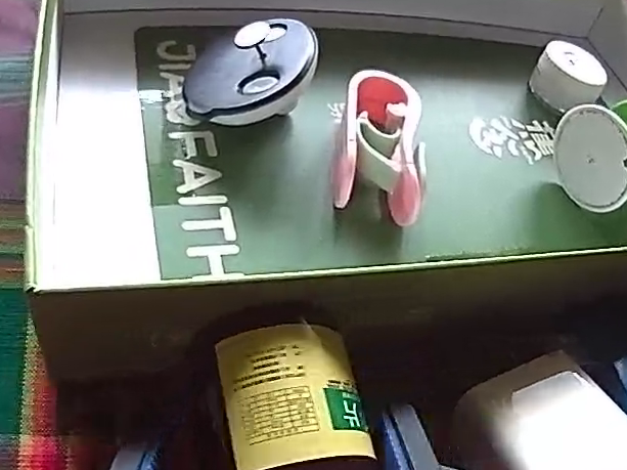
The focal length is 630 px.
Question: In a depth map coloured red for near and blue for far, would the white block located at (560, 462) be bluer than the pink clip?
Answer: no

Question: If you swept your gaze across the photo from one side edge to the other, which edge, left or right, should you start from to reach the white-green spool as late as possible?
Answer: left

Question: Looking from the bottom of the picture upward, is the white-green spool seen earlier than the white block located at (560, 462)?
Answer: no

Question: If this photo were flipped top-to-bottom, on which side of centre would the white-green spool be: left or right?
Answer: right

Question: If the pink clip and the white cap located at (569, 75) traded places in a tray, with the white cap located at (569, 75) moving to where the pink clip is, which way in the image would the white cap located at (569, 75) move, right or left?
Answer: left

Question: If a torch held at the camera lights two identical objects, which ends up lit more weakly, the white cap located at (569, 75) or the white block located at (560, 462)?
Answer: the white cap

